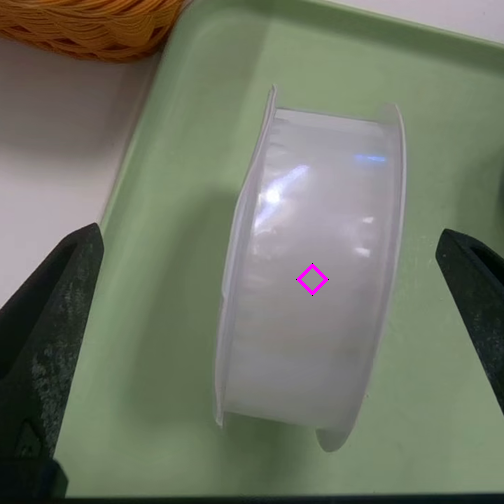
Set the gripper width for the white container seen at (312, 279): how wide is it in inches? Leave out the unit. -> 1.4
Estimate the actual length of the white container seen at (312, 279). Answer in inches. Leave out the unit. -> 3.2
